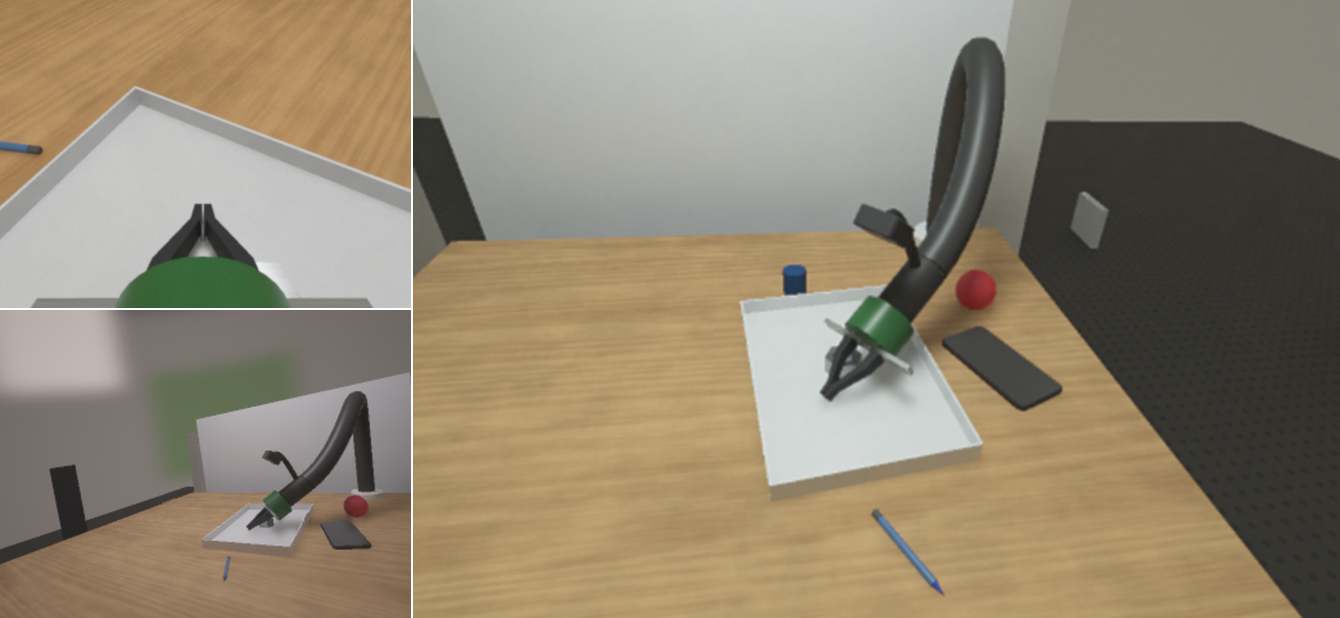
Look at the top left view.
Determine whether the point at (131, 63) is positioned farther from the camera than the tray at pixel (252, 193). Yep
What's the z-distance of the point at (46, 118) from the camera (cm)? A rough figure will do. About 25 cm
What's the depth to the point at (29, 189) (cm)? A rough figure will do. About 18 cm
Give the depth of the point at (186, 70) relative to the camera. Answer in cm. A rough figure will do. About 29 cm
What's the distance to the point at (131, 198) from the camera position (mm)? About 194 mm
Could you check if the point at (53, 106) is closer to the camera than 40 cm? Yep
